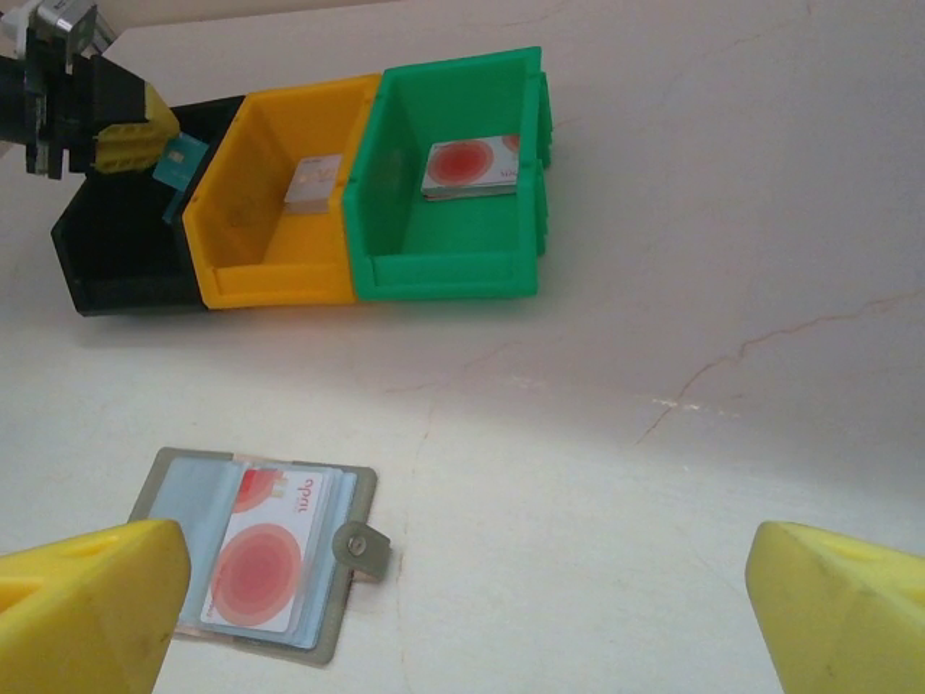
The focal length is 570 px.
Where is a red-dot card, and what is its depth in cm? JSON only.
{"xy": [257, 571], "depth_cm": 31.2}
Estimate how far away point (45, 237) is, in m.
0.566
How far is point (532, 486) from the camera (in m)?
0.310
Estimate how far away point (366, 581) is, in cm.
30.4
